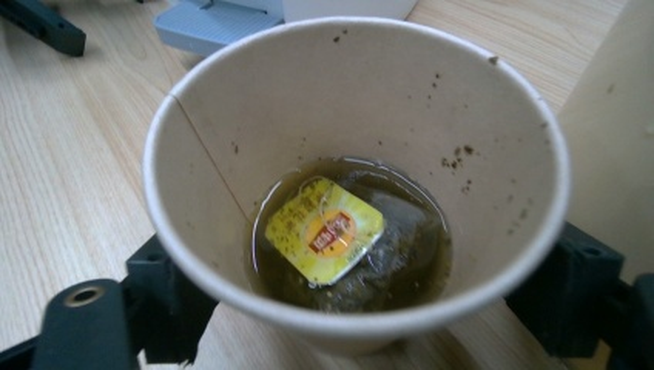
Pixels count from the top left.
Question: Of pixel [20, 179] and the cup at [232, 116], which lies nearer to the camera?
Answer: The cup at [232, 116]

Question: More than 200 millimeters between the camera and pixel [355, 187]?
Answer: No

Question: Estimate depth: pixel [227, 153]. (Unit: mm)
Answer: About 79 millimeters

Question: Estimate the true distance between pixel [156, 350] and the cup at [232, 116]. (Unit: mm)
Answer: About 51 millimeters

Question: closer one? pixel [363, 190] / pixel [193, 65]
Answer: Pixel [363, 190]

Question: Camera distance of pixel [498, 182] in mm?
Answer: About 69 millimeters

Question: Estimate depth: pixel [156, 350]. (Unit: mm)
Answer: About 67 millimeters

